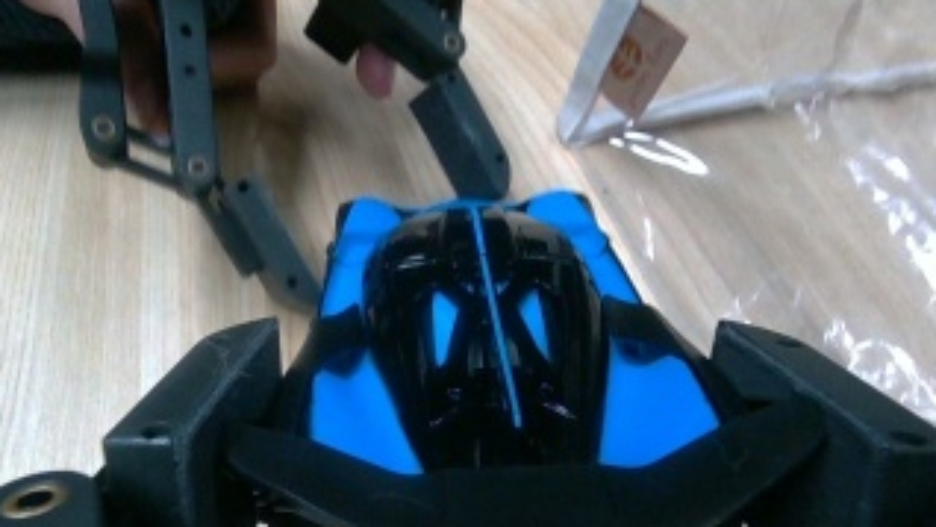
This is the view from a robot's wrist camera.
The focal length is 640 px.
What's the camera depth reading for the paper tag at (651, 39)? In centimetres, please. Leave out the unit. -> 18
wondering how long the paper tag at (651, 39) is
In centimetres, please. Leave out the unit. -> 3
Is the paper tag at (651, 39) more than 4 cm wide, edge to edge? Write 1 for yes and 0 for no. -> 0
